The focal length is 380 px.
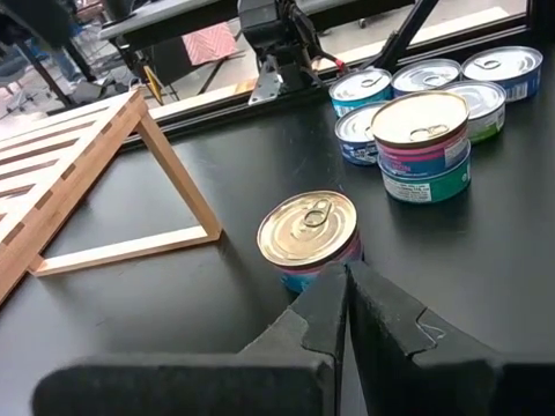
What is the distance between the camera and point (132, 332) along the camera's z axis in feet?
1.172

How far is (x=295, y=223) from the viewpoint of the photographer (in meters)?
0.322

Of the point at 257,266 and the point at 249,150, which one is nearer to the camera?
the point at 257,266

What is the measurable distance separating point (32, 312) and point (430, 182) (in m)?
0.443

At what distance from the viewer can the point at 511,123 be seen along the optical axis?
38.2 centimetres

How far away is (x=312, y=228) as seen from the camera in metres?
0.310

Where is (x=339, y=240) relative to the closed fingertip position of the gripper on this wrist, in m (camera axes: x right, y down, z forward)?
(0.028, 0.005, 0.180)

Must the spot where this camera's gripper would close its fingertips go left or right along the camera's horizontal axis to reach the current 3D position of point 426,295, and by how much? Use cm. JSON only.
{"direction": "right", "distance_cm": 9.2}

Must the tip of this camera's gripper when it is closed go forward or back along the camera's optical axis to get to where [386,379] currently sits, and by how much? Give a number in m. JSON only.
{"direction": "back", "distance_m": 0.040}

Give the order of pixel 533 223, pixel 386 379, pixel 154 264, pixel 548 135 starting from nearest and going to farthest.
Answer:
pixel 386 379 < pixel 533 223 < pixel 548 135 < pixel 154 264

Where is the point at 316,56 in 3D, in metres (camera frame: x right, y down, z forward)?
(0.062, -0.240, 0.589)

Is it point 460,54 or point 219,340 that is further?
point 460,54

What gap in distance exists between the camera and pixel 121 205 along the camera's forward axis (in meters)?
0.551

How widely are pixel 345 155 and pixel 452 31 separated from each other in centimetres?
32.1

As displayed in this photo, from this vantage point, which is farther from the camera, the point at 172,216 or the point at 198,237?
the point at 172,216

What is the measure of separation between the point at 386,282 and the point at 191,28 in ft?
3.112

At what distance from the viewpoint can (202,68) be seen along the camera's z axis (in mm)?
3785

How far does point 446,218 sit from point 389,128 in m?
0.095

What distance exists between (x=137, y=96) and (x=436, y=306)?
293 millimetres

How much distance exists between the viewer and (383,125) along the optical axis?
0.333 meters

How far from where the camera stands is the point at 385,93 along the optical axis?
0.477 meters

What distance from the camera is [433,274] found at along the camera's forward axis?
28.3 centimetres

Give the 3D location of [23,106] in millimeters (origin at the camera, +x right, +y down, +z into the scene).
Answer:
(-3007, -1204, 4725)

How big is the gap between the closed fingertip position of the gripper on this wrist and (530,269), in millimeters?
221

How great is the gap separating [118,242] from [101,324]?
12.7 cm

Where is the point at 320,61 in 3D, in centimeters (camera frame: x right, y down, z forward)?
(7.5, -24.9, 63.3)

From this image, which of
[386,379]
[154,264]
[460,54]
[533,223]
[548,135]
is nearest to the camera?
[386,379]
